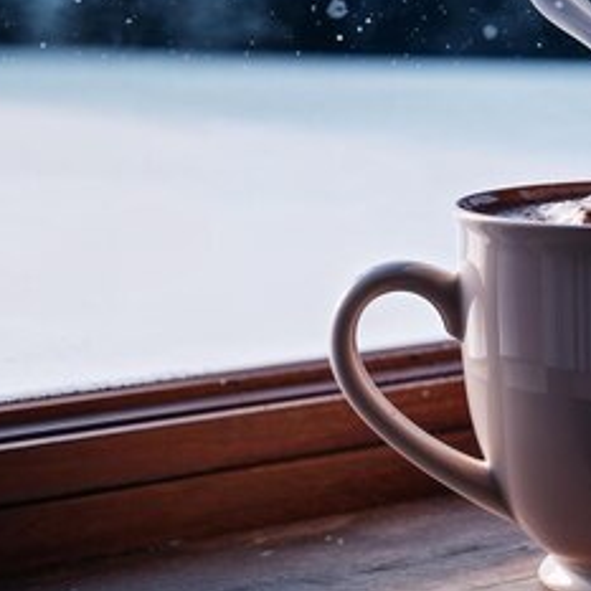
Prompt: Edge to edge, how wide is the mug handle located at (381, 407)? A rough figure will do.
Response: 3cm

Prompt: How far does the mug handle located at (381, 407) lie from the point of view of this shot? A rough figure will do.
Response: 59cm

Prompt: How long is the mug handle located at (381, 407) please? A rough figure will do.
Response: 6cm

